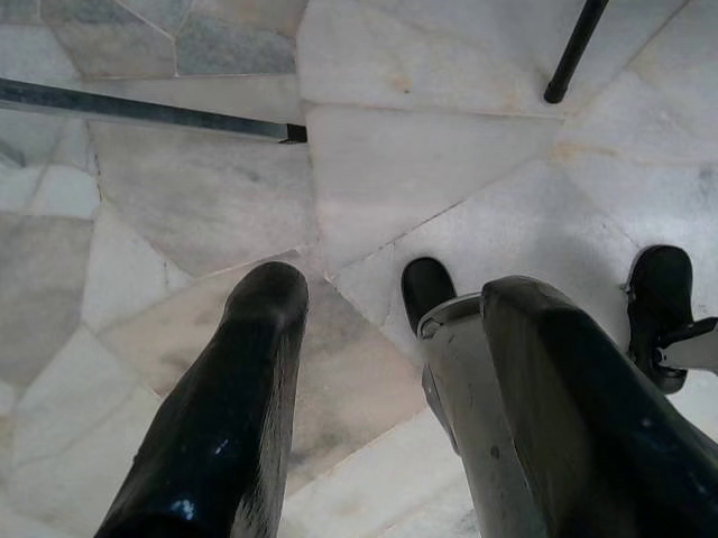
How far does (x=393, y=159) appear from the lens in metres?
0.618

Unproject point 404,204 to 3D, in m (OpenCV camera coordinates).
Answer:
(0.057, -0.087, 0.622)

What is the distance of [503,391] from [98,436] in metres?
0.784

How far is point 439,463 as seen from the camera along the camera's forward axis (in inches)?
25.58

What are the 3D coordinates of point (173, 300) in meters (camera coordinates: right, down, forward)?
(-0.275, 0.047, 0.662)

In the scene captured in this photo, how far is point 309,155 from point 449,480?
0.501 m

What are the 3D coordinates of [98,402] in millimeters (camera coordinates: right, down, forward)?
(-403, 205, 692)

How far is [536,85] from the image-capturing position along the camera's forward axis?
0.596m

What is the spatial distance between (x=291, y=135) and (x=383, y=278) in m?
0.229

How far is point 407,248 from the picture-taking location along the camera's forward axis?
2.055 ft

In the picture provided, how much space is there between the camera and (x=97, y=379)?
0.688 metres

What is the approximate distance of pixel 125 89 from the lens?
640mm

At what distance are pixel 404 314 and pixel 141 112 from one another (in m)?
0.398

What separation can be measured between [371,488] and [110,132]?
636 mm

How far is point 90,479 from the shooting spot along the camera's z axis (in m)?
0.710

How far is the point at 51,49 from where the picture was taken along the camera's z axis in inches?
25.46

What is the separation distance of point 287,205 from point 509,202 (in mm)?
303

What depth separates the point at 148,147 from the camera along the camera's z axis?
0.644 meters
